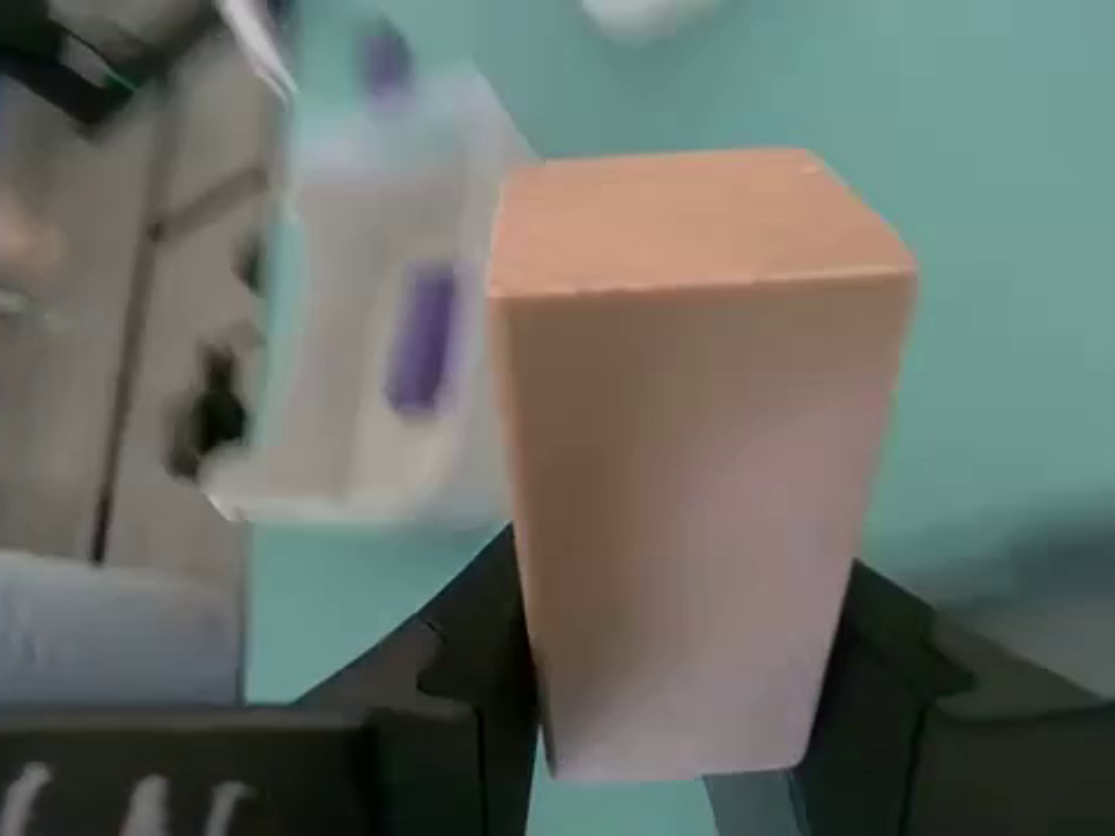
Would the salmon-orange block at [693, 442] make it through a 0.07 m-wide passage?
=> Yes.
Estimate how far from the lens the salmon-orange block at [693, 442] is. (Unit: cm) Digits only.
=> 5.9
